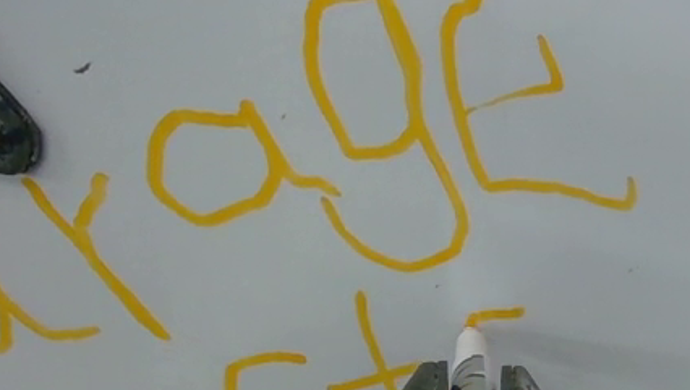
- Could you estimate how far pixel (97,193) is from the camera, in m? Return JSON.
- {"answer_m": 0.182}
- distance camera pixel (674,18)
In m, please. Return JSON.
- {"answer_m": 0.150}
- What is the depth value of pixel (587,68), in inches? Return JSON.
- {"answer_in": 6.2}
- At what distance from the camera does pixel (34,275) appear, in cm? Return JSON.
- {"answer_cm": 19.3}
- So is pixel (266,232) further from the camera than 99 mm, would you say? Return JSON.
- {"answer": true}
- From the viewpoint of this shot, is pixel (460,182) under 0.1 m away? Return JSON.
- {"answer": false}
